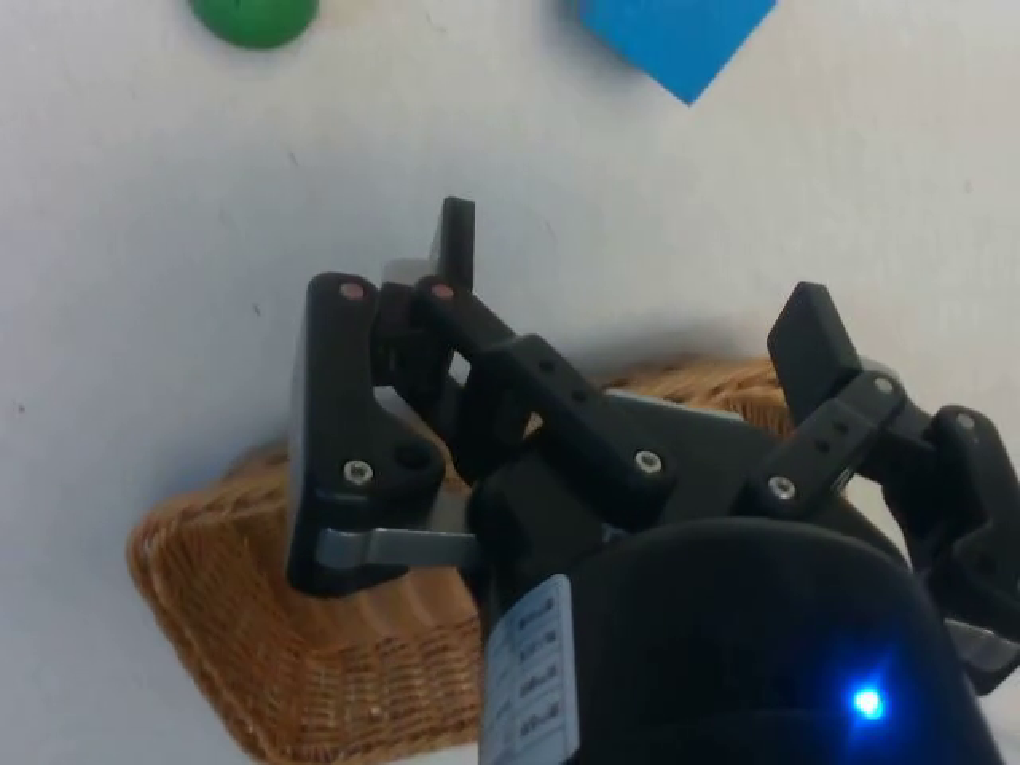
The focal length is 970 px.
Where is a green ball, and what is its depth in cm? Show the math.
Position in the image: (263, 27)
Edges: (206, 24), (308, 24)
Span in pixels = 308 - 206 = 102 px
Real span ≈ 3.1 cm
Distance = focal length * real span / span in pixels = 970 * 3.1 / 102 = 29.5 cm
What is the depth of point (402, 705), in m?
0.50
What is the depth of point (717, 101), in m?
0.37
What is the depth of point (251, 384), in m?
0.42
